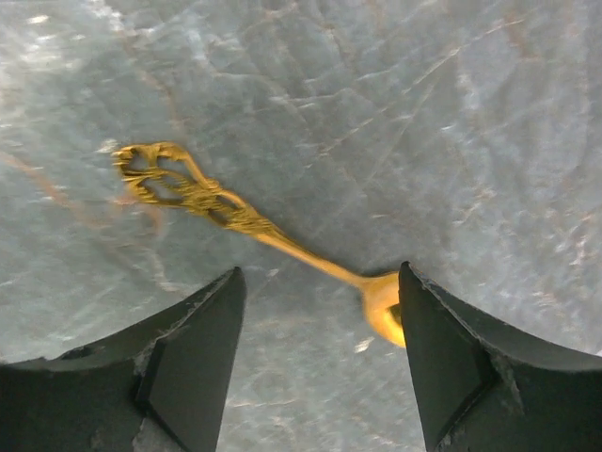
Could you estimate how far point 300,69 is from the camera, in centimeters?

12.7 centimeters.

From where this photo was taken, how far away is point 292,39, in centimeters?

12.2 centimeters.

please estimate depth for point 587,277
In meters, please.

0.254 meters.

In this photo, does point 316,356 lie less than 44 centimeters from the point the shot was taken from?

Yep.

